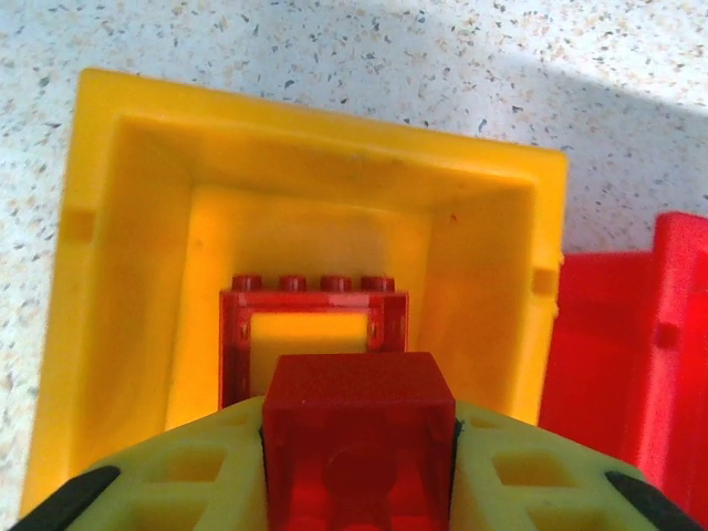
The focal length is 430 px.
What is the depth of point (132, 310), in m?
0.115
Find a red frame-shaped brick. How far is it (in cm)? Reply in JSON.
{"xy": [312, 302], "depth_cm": 15.0}
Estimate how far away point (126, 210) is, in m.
0.103
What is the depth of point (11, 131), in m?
0.160
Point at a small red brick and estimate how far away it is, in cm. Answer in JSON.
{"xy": [356, 437], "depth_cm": 7.1}
